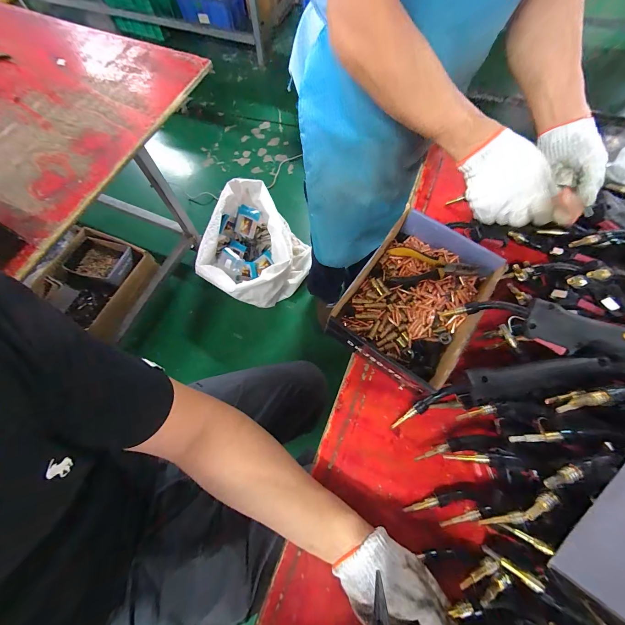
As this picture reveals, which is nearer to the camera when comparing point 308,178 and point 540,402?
point 540,402

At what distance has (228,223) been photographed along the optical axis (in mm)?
1275

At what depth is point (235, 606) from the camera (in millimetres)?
333

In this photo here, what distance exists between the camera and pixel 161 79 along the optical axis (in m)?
0.693

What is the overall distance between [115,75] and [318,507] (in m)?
1.030

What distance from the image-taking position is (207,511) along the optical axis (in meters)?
0.405

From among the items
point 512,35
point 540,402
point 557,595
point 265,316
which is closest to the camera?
point 557,595

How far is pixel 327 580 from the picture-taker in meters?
0.347

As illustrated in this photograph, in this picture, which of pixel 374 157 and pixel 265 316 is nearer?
pixel 374 157

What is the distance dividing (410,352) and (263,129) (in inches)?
69.06

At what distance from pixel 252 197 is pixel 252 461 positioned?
1.124 meters

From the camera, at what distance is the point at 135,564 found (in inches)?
14.05

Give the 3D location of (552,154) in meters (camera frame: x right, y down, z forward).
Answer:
(0.382, -0.251, 0.440)

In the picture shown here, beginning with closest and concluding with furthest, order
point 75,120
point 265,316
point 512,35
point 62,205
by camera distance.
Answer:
point 512,35, point 62,205, point 75,120, point 265,316

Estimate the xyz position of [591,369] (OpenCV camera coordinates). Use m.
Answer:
(0.334, 0.068, 0.332)

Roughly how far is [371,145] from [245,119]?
152.5 cm

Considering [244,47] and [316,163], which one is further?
[244,47]

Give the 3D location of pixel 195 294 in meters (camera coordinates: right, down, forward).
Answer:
(-0.553, -0.084, 1.312)

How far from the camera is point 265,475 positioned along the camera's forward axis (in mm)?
331

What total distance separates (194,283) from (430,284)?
1.149 meters

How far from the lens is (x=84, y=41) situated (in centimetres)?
72.2

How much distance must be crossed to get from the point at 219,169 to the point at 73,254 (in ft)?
2.807

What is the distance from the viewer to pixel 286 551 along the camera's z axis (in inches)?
13.96
